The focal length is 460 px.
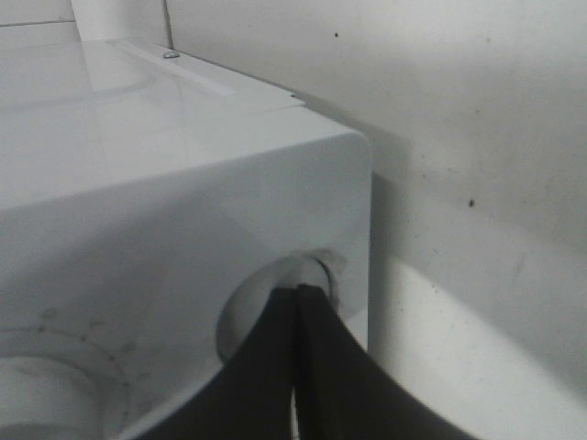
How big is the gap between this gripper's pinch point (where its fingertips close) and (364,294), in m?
0.024

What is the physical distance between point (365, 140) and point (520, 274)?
0.158 ft

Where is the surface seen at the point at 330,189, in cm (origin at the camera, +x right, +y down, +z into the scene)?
(0.9, -0.3, 11.4)

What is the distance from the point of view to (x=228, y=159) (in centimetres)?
10.0

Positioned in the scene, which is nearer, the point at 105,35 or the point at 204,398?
the point at 204,398

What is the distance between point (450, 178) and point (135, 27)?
36.7 cm

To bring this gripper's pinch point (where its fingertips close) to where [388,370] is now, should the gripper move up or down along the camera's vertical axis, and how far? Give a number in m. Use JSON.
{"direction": "down", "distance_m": 0.029}

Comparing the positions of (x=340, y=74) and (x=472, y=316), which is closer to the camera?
(x=472, y=316)

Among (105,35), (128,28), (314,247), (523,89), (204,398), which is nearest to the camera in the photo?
(204,398)

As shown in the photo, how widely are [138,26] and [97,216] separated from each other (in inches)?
13.92

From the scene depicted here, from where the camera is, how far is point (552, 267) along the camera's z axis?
0.326ft

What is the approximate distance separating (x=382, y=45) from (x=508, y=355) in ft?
0.296

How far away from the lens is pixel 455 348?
133 mm

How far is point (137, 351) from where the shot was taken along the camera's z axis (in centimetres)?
10.1

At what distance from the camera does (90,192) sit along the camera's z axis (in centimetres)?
8.7

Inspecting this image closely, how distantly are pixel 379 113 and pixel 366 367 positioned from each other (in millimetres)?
84

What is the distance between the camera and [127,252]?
94 mm

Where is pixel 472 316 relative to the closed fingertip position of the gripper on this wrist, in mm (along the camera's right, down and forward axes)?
(48, -1, 3)

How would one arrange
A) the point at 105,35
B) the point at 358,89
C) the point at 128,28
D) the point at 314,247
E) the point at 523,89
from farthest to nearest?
1. the point at 105,35
2. the point at 128,28
3. the point at 358,89
4. the point at 314,247
5. the point at 523,89

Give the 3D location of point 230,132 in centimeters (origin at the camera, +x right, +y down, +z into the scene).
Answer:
(-1.6, -1.8, 11.6)

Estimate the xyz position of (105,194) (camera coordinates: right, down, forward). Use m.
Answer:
(-0.036, -0.001, 0.089)

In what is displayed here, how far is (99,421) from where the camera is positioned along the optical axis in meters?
0.090

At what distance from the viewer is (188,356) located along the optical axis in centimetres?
10.9

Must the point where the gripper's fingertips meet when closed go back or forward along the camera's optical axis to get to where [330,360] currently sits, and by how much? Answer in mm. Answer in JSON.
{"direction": "back", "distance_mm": 39}

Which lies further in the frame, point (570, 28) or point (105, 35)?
point (105, 35)

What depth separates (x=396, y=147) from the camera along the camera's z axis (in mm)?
136

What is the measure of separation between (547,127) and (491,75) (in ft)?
0.058
